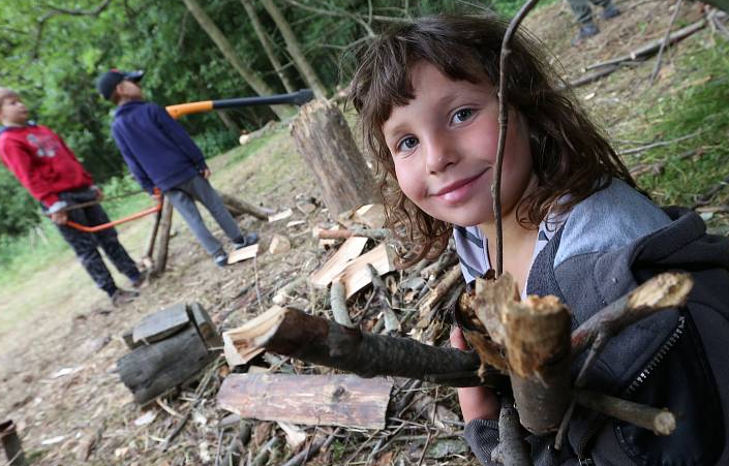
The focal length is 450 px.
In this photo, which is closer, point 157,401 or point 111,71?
point 157,401

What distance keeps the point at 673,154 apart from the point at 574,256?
240 cm

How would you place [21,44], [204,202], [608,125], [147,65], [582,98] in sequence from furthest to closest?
[147,65]
[21,44]
[204,202]
[582,98]
[608,125]

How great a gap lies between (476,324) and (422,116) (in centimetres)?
72

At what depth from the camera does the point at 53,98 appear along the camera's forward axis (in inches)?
632

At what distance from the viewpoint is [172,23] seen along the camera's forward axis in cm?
1642

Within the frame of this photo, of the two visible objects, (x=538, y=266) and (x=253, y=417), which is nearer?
(x=538, y=266)

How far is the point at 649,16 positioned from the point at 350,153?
4416 millimetres

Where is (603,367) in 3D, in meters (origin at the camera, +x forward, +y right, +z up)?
(0.77, 0.41, -0.23)

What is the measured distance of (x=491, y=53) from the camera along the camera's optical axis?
133 cm

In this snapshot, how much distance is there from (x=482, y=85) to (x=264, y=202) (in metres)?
5.87

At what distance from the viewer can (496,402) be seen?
47.7 inches

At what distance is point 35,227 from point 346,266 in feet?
52.5

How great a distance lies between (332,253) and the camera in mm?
3654

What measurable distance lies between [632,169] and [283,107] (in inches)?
518

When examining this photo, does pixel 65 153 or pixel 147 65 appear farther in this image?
pixel 147 65

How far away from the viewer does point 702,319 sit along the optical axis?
802 mm

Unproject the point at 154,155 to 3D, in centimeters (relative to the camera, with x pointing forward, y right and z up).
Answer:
(493, -225, 83)

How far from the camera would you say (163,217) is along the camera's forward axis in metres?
5.84

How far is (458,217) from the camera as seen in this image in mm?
1302

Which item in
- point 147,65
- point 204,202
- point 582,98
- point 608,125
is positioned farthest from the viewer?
point 147,65

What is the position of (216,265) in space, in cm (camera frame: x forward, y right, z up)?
(543, -175, -38)

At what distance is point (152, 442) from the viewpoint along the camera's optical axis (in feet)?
9.21
